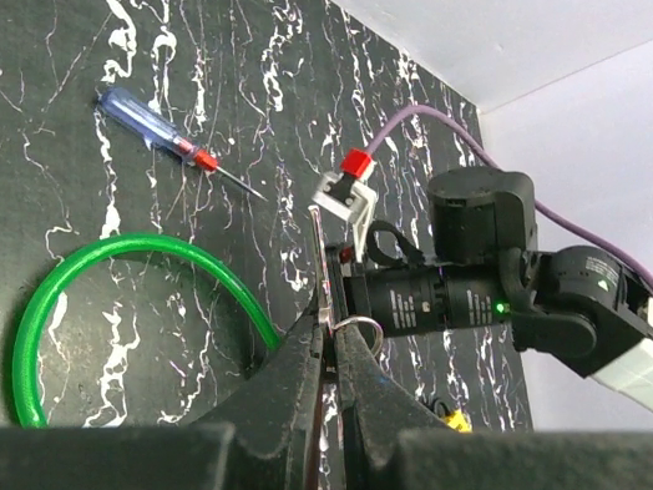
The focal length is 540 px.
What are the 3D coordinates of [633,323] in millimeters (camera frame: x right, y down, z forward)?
(198, 51, 340)

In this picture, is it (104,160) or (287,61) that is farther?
(287,61)

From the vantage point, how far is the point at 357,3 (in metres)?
0.729

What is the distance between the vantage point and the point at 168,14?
489 mm

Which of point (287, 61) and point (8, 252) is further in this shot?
point (287, 61)

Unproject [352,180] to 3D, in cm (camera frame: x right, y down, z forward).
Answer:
(1.9, -4.7, 39.6)

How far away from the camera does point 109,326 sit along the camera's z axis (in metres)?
0.371

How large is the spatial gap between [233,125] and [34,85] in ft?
0.589

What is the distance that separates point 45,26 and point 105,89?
55 millimetres

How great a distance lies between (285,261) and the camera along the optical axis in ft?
1.713

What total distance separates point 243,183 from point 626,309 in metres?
0.330

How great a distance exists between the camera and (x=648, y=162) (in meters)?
0.845

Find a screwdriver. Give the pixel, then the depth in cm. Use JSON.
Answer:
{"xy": [136, 119], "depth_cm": 42.0}

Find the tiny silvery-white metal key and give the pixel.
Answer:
(323, 284)

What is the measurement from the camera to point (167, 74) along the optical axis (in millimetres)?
469

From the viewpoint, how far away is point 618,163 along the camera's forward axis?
875 mm

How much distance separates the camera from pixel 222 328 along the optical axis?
0.444 m

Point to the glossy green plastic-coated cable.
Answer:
[130, 241]

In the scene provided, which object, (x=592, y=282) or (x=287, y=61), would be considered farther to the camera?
(x=287, y=61)

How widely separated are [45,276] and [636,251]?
81.0 centimetres
